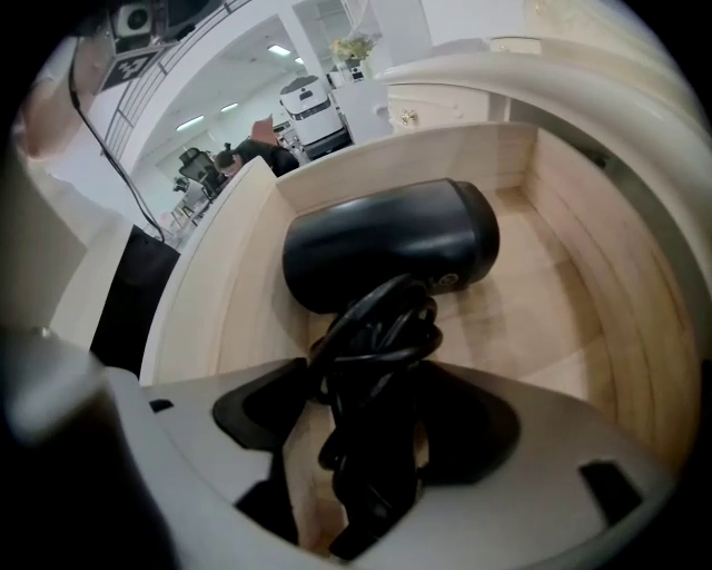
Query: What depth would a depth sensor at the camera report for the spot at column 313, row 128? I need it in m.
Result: 1.33
